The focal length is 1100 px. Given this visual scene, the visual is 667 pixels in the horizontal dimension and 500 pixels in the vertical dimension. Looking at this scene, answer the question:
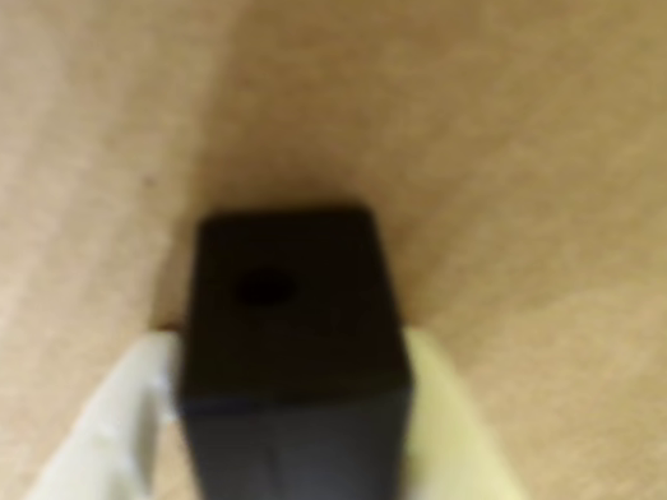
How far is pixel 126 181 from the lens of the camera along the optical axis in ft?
0.341

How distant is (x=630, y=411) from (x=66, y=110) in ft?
0.263

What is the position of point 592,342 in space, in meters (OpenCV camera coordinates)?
(0.030, 0.011, 0.126)

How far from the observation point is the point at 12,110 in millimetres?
98

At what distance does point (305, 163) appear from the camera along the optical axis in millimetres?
104

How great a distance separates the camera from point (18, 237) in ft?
0.353

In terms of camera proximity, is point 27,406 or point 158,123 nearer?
point 158,123

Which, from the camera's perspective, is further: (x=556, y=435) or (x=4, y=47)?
(x=556, y=435)

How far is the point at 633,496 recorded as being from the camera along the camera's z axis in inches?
6.10

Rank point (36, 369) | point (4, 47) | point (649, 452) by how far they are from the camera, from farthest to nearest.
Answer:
1. point (649, 452)
2. point (36, 369)
3. point (4, 47)

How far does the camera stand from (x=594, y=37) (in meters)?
0.097

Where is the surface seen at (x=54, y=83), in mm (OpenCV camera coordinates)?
(-25, -15, 96)

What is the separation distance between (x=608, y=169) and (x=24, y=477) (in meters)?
0.079

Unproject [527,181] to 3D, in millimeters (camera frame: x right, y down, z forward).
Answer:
(19, -7, 108)

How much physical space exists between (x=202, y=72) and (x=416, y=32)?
0.063 ft

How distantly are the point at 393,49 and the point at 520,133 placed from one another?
16 millimetres

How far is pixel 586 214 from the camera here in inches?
4.40

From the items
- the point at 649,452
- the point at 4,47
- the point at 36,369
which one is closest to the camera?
the point at 4,47

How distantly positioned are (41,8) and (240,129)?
0.82 inches

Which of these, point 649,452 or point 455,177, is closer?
point 455,177

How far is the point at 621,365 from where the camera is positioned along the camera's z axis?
130 mm

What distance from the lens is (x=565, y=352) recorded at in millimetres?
127

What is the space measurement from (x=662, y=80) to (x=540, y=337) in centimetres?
3.6
